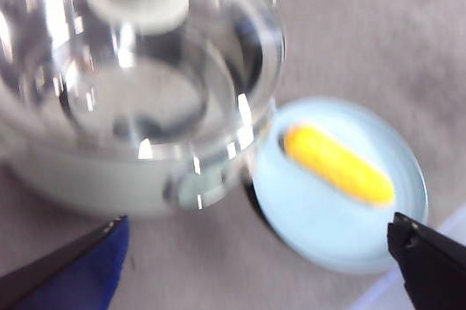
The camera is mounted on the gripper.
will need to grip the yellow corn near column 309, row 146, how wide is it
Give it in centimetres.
4.2cm
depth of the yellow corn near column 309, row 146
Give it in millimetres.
423mm
